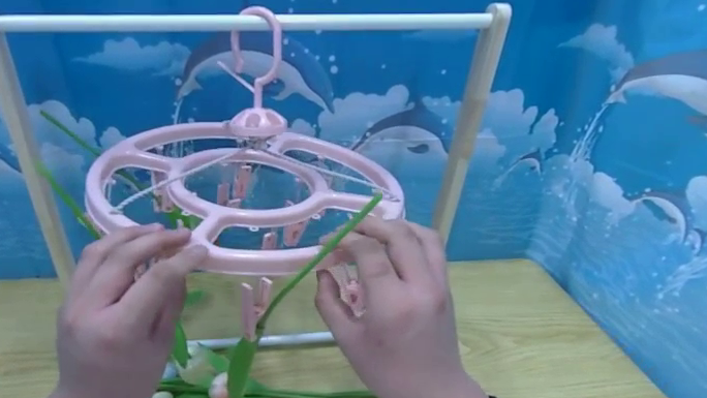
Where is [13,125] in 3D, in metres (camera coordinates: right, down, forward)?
(-0.299, -0.073, 0.396)

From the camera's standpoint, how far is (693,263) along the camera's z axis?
61.8cm

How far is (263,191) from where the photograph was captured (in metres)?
0.686

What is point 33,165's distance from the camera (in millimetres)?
419

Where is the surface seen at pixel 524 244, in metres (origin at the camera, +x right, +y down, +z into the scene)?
(0.284, 0.088, 0.893)

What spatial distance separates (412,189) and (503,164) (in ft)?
0.436

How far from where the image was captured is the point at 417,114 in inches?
26.25

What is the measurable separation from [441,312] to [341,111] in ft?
1.270

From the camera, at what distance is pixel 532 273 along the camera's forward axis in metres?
0.882

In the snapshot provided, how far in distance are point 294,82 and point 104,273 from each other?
0.387 m

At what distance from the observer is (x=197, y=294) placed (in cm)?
69.0

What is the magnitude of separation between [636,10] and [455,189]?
29.5 centimetres

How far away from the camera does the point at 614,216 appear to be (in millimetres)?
725

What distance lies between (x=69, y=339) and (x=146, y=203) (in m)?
0.278

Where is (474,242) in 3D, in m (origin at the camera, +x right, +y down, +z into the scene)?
(0.199, 0.083, 0.874)

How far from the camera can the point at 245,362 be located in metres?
0.414

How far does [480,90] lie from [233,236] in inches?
13.09

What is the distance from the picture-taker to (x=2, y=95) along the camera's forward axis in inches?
15.07
